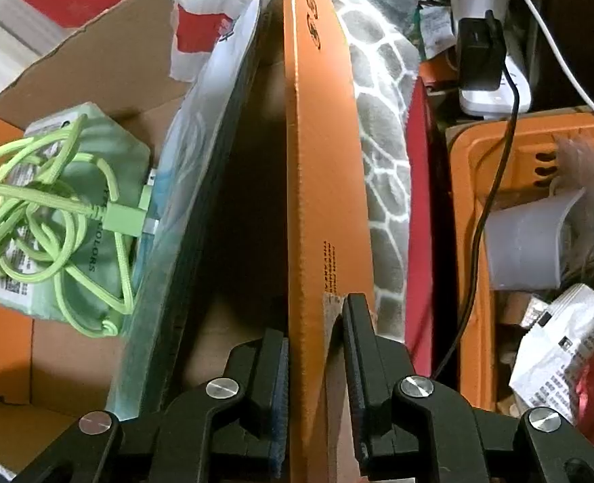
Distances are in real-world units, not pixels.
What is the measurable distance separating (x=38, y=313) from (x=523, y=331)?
0.912 ft

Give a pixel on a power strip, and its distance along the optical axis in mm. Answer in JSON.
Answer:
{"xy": [483, 57], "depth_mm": 320}

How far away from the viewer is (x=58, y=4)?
0.563m

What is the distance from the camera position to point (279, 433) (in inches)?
3.00

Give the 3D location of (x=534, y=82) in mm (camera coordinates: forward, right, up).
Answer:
(339, 232, 151)

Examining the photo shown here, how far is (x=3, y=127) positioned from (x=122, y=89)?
130mm

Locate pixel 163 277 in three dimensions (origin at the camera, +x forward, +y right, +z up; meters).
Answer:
(0.121, -0.040, -0.011)

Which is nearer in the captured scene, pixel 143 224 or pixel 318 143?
pixel 318 143

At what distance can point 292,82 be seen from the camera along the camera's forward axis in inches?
4.96

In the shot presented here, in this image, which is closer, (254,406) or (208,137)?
(254,406)

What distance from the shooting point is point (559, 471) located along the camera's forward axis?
5.2 cm

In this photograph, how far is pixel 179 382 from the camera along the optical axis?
0.674ft

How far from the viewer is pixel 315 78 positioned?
14.5 centimetres

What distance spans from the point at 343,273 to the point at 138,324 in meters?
0.068

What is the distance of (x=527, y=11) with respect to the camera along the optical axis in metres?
0.303

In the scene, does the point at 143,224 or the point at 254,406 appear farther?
the point at 143,224

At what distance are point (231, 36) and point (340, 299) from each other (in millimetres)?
108

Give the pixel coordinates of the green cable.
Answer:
[29,219]

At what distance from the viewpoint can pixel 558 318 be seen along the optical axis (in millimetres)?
209
